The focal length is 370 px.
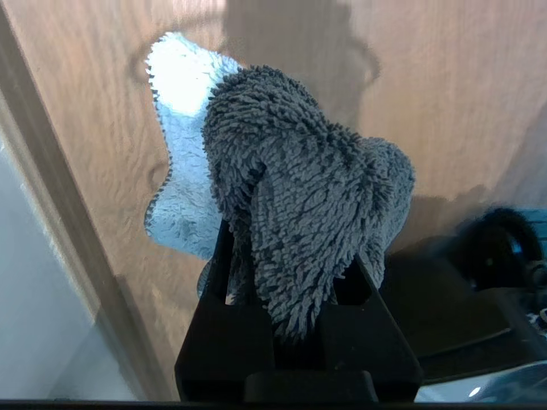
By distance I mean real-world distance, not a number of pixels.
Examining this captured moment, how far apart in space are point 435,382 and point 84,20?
0.489 m

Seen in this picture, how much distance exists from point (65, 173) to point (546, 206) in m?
0.647

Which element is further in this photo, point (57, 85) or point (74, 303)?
point (74, 303)

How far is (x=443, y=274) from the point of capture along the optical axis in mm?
492

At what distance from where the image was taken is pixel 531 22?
0.394 metres

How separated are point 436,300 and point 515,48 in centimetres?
28.4

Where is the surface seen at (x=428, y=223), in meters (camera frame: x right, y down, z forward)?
(0.218, 0.027, 0.546)

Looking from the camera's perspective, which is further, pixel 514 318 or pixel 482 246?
pixel 482 246

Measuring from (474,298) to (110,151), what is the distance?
44.4 cm

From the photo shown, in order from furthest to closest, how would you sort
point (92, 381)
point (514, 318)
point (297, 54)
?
point (92, 381) > point (297, 54) > point (514, 318)

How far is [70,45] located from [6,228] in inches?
8.21

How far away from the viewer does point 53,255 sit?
0.457 metres

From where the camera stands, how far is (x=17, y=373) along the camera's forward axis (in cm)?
38.7

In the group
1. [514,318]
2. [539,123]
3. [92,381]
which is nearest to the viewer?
[514,318]

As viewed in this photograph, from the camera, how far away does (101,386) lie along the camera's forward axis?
568mm

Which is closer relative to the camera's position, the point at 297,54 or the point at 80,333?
the point at 297,54

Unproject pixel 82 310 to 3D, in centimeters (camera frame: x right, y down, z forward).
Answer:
(-27.6, 15.2, 51.4)

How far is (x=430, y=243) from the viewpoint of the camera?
570mm

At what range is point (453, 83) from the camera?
42.9cm

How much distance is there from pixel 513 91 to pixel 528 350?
27.8 cm

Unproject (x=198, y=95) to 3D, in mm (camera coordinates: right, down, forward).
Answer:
(-25, -35, 120)

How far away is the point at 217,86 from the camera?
0.118 m

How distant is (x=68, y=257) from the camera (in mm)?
477
